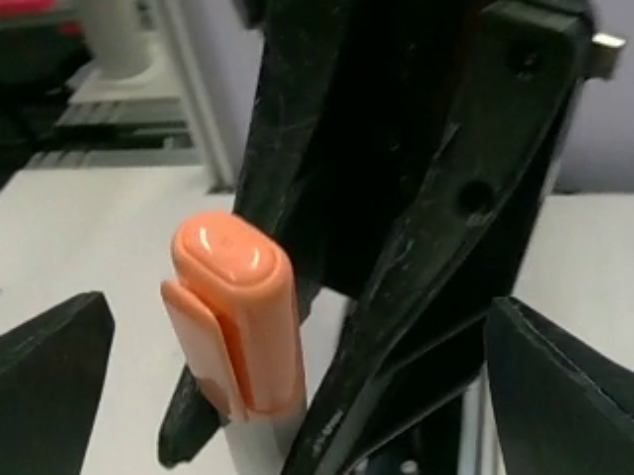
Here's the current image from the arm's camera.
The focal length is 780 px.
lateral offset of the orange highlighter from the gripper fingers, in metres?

left: 0.010 m

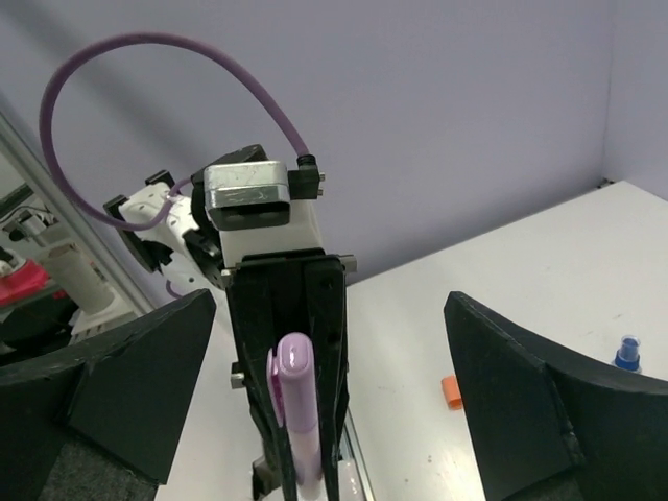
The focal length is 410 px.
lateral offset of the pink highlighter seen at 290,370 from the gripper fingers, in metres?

left: 0.014 m

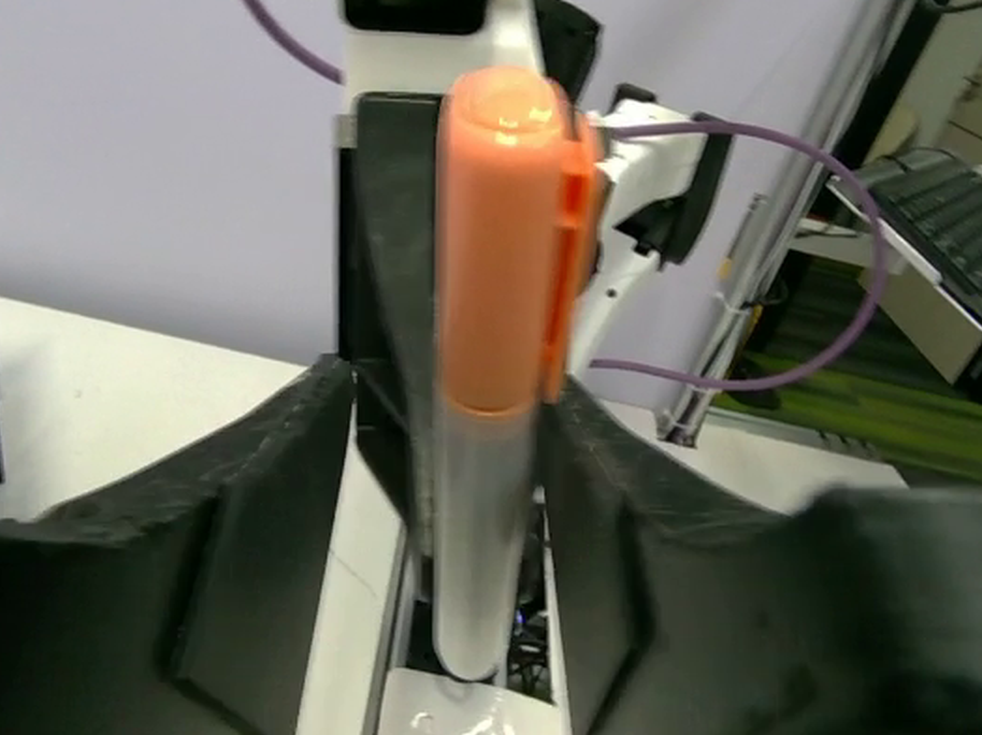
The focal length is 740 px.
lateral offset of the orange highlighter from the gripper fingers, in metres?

right: 0.011 m

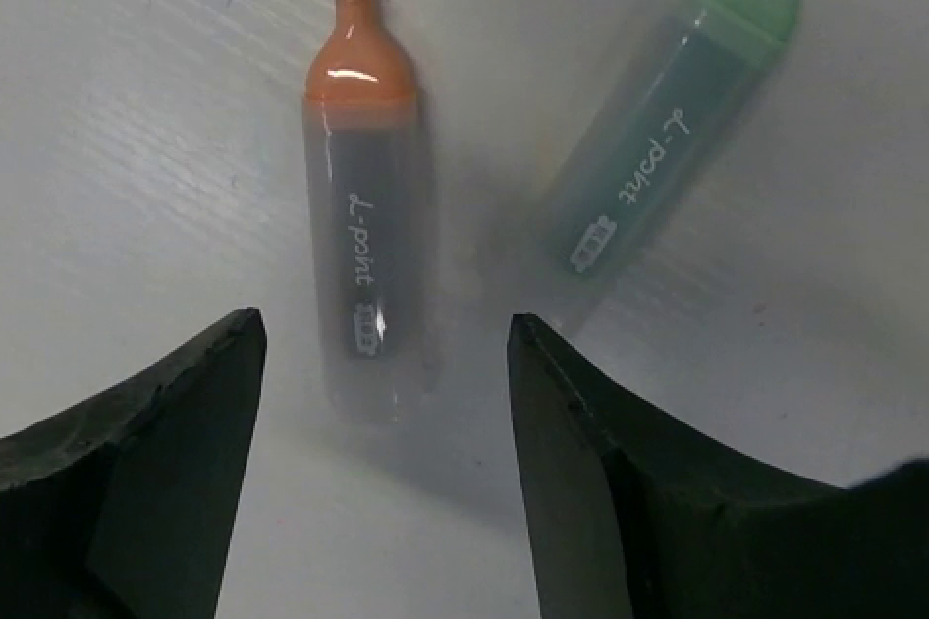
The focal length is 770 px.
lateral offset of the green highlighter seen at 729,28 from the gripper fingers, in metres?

right: 0.066 m

